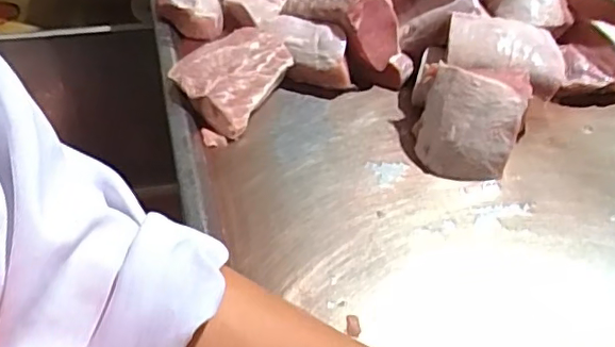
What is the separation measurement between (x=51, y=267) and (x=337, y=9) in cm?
77.0

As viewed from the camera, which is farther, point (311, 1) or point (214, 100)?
point (311, 1)

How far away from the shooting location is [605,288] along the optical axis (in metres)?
0.741

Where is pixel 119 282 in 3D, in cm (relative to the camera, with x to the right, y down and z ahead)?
(-8.5, 5.0, 27.9)

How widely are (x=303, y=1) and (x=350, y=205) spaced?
395 mm

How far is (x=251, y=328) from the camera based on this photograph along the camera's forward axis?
0.301m

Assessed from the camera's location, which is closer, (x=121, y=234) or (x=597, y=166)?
(x=121, y=234)

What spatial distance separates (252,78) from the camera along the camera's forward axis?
902 mm

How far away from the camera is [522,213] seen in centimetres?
81.3

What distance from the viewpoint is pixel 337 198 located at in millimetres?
808

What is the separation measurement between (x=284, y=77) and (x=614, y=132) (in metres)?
0.525

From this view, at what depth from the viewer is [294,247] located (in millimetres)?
747

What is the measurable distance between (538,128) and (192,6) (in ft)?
1.971

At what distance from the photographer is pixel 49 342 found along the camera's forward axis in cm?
27.7

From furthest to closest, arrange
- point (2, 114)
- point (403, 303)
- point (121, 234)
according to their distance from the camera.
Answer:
point (403, 303), point (121, 234), point (2, 114)

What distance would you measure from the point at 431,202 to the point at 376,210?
0.080 m

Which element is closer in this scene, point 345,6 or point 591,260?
point 591,260

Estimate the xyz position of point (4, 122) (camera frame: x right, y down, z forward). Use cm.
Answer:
(-13.5, -2.3, 27.4)

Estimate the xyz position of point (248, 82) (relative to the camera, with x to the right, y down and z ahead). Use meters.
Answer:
(-0.086, -0.133, 0.895)

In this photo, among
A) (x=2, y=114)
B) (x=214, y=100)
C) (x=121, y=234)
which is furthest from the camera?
(x=214, y=100)

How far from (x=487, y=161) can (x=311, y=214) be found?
256 mm

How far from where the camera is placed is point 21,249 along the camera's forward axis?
0.264m

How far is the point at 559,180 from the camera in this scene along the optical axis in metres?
0.859
